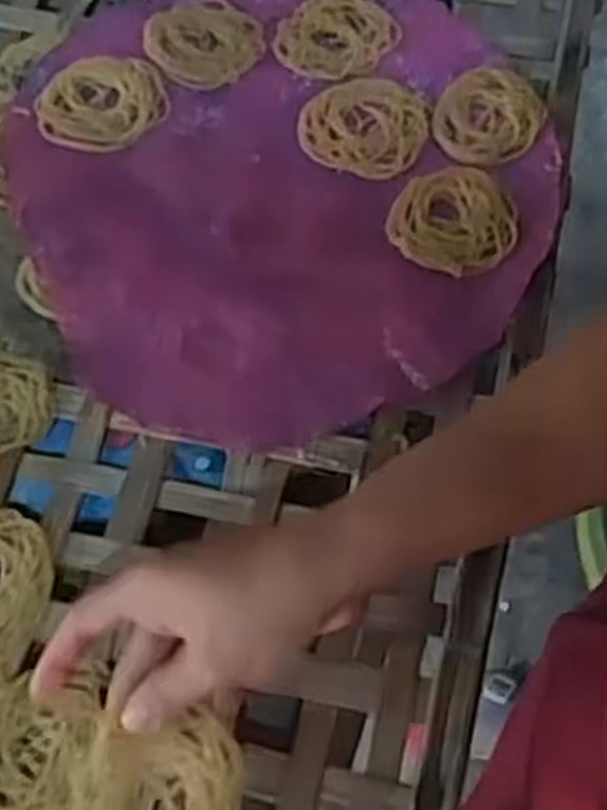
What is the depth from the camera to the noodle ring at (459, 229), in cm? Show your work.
Edges: (385, 223), (518, 223)
True size across the line of sight ≈ 7.9 cm
Apparent size = 518 - 385 = 133 px
Focal length ≈ 1070 px
Distance = focal length * true size / apparent size = 1070 * 7.9 / 133 = 63.6 cm
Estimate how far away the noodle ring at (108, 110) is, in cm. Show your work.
Edges: (34, 103), (166, 103)
True size across the line of sight ≈ 8.3 cm
Apparent size = 166 - 34 = 132 px
Distance = focal length * true size / apparent size = 1070 * 8.3 / 132 = 67.3 cm
